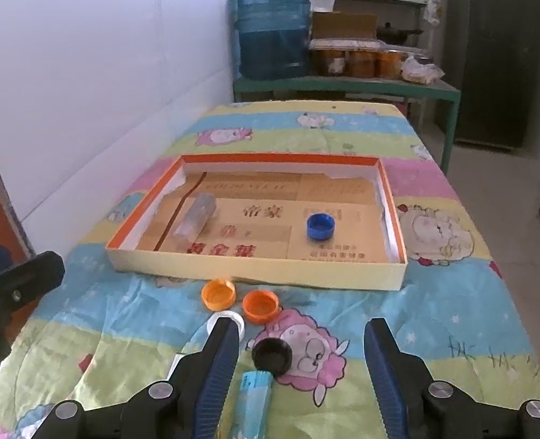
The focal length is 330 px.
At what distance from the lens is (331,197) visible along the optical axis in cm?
42.3

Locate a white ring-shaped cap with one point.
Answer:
(241, 326)

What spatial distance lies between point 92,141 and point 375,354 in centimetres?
46.0

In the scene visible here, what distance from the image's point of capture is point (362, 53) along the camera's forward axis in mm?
1055

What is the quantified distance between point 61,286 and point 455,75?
224.2cm

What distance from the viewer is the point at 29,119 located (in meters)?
0.294

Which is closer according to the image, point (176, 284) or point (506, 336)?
point (506, 336)

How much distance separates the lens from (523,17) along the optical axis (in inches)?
52.05

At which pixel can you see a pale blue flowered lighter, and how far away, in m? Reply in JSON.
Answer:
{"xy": [249, 423], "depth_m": 0.189}

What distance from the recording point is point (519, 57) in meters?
1.494

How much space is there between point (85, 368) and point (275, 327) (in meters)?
0.173

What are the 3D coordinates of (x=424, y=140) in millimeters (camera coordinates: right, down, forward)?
(1002, -533, 1970)

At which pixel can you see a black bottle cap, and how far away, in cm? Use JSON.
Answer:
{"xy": [272, 354], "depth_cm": 23.6}

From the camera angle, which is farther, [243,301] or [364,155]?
[364,155]

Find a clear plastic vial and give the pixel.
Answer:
(197, 218)

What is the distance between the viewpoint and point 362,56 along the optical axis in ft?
3.487

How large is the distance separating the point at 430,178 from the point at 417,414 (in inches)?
18.56

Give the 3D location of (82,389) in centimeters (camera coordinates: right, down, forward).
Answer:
(-16.0, 13.5, 21.8)

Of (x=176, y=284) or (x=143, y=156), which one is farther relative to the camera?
(x=143, y=156)

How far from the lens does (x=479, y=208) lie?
1.320 m

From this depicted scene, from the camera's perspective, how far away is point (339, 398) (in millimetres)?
208

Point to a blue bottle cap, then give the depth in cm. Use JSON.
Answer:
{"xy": [321, 226], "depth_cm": 36.8}
